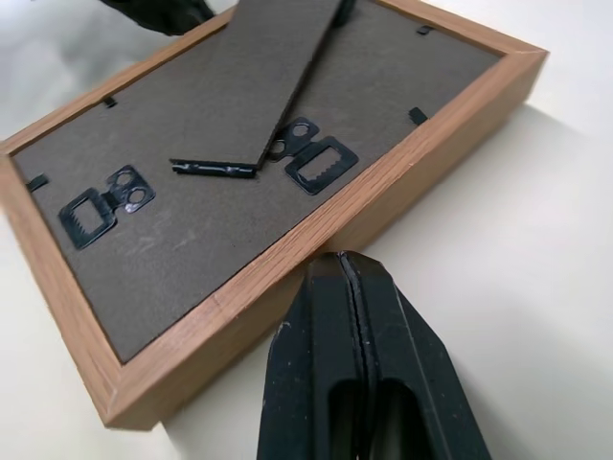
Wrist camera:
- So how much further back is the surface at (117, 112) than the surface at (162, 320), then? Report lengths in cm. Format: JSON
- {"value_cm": 5.5}
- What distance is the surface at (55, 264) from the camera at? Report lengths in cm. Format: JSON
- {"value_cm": 10.5}
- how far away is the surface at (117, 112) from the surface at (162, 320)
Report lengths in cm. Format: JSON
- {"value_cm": 9.5}
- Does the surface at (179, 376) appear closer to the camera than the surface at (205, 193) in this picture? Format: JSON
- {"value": true}
